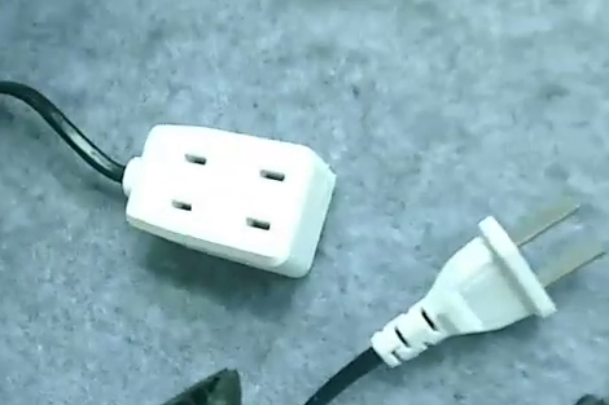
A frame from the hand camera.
Q1. Suppose the image is cut in two down the middle and only the right piece is saved. Is the plug at (486, 289) in the saved piece?
Options: yes | no
A1. yes

Q2. If you rotated this photo by 180 degrees, would the white corded block at (239, 198) be the lower of the two, compared with the plug at (486, 289)?
Options: no | yes
A2. yes

Q3. If a loop walks image rows from top to bottom, which of the plug at (486, 289) or the white corded block at (239, 198) does it hit first?
Options: the white corded block | the plug
A3. the white corded block

